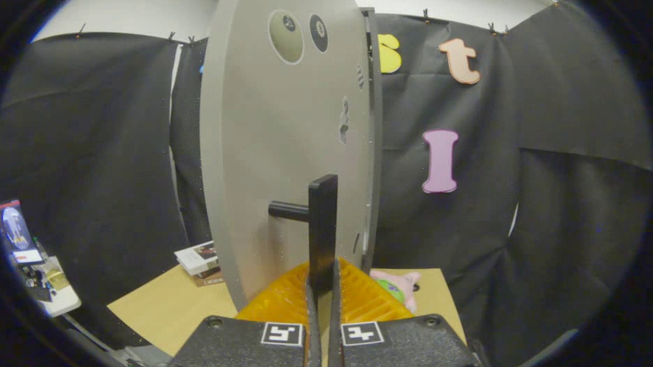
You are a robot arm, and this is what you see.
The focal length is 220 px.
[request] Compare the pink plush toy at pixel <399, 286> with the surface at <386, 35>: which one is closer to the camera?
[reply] the pink plush toy at pixel <399, 286>
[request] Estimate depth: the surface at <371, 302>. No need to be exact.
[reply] about 9 cm
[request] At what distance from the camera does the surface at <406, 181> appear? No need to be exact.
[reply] about 90 cm
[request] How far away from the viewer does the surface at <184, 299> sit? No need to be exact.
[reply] about 59 cm
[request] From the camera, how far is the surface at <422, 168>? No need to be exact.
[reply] about 87 cm
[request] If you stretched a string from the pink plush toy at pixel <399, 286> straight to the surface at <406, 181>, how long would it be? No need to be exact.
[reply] about 48 cm
